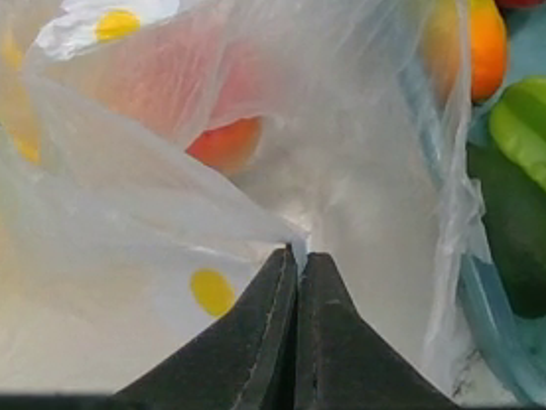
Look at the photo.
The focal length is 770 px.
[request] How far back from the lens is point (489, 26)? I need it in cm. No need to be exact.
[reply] I'd say 41 cm.
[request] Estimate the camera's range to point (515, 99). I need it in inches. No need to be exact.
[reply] It's about 16 in away.
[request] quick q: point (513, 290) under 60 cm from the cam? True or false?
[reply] True
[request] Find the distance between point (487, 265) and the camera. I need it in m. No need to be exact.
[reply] 0.33 m or so.
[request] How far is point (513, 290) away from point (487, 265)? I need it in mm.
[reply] Looks like 44 mm.
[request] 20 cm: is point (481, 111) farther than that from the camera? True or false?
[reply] True
